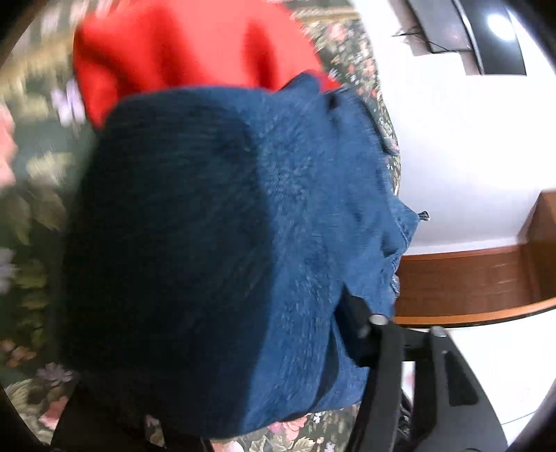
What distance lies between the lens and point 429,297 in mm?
1577

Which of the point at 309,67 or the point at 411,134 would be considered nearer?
the point at 309,67

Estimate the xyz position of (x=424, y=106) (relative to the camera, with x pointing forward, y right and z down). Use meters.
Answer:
(0.972, 0.936, -0.756)

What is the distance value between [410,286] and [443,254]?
1.732 ft

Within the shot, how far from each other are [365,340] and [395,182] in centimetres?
55.9

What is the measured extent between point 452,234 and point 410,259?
554mm

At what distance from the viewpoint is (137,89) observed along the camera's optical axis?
62 mm

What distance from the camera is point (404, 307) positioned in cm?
165.8

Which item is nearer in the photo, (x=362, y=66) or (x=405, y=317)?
(x=362, y=66)

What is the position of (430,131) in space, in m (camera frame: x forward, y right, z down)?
(1.082, 1.034, -0.634)

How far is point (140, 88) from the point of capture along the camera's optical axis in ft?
0.206

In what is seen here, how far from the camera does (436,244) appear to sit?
184.4cm

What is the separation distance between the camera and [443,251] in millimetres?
1781

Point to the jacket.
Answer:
(226, 243)

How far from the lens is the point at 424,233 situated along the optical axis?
1810 millimetres

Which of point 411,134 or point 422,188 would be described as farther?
point 422,188

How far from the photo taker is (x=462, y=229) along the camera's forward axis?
5.031 feet

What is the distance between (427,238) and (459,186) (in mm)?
760
